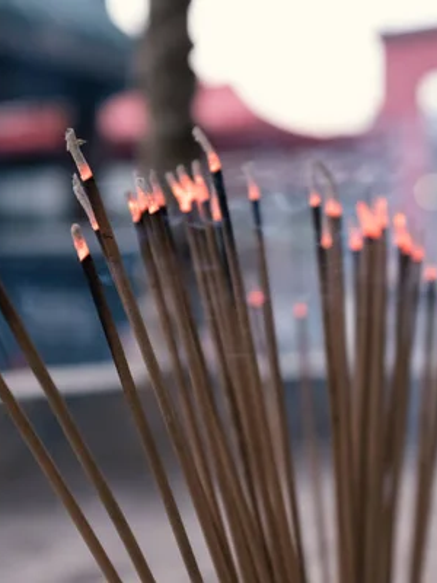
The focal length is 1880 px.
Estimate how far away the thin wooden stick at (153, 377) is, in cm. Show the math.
Edge pixels: (68, 130), (230, 582)
True span: about 10.6 cm
Span in pixels = sqrt((230 - 68)^2 + (582 - 130)^2) = 480 px
Depth = focal length * true span / span in pixels = 1880 * 10.6 / 480 = 41.5 cm
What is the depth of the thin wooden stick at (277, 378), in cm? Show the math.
Edge pixels: (251, 177), (300, 579)
True span: about 9.7 cm
Span in pixels = sqrt((300 - 251)^2 + (579 - 177)^2) = 405 px
Depth = focal length * true span / span in pixels = 1880 * 9.7 / 405 = 45.0 cm
